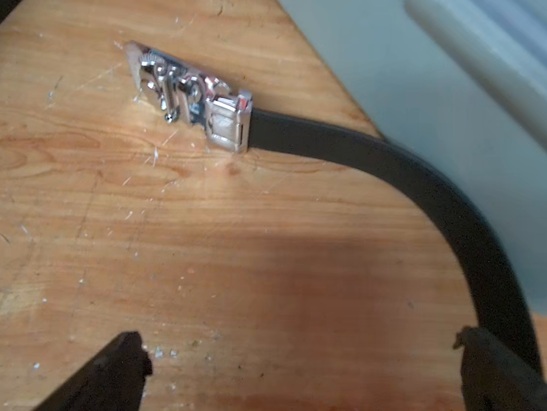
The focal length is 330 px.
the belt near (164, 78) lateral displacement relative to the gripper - Left 7.9 centimetres
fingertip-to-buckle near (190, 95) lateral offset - Left 6.5 centimetres
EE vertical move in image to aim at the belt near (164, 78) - Up
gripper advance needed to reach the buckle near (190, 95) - 12.2 centimetres
